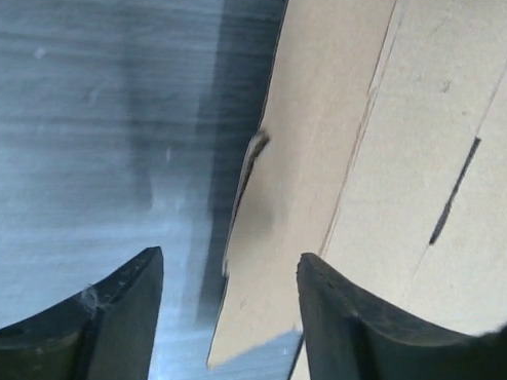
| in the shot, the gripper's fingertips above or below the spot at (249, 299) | above |
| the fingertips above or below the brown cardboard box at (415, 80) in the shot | below |
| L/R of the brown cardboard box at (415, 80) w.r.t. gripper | right |
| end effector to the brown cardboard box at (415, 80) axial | 6.6 cm |
